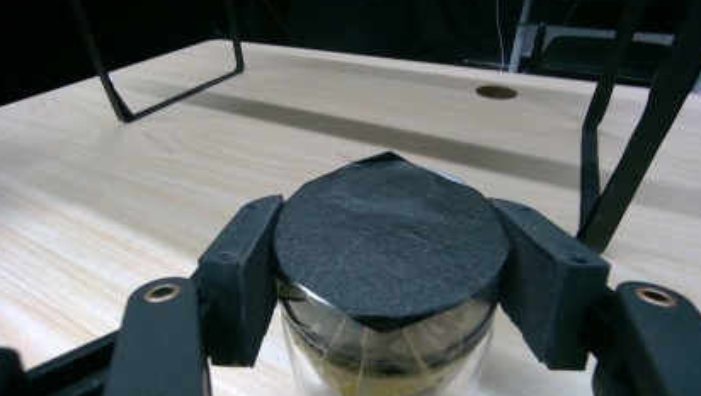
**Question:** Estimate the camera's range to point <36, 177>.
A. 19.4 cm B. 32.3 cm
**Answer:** B

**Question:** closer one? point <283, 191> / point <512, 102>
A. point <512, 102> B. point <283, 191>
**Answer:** B

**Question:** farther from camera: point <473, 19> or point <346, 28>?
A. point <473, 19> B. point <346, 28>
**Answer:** A

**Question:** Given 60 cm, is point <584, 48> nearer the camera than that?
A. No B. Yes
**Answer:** A

